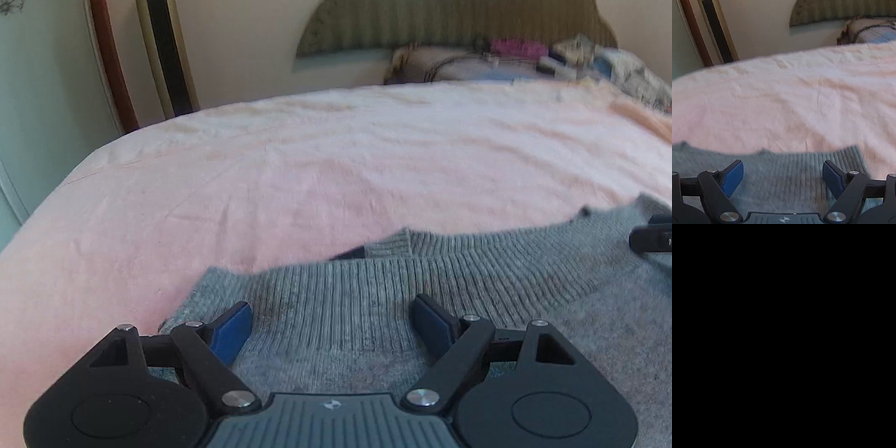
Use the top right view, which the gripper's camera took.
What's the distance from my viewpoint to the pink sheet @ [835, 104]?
26 cm
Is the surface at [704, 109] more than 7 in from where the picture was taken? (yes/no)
Yes
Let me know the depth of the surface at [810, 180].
15 cm
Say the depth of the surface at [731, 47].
113 cm
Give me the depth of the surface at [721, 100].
37 cm
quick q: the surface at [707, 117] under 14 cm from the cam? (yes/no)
No
